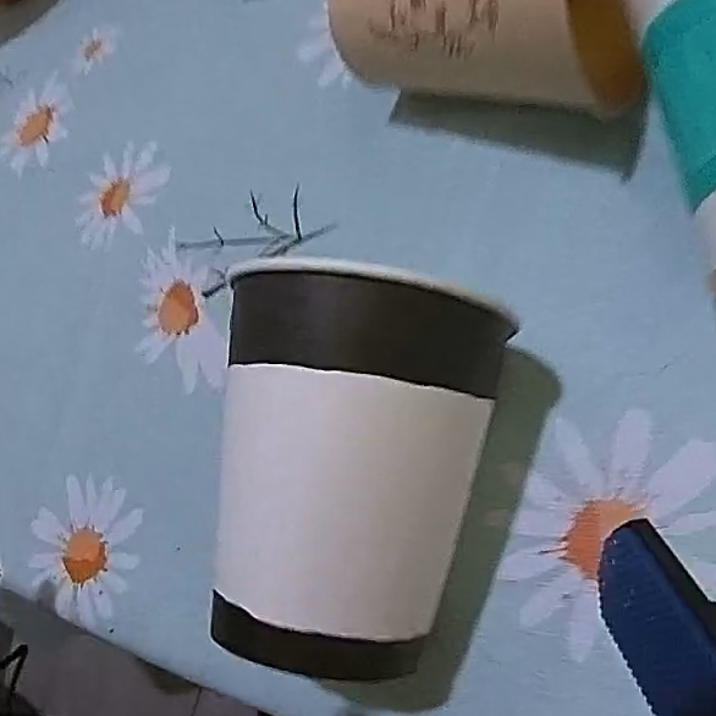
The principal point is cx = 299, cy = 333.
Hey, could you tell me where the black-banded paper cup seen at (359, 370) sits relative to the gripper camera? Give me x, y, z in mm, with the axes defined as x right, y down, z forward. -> [14, 9, 152]
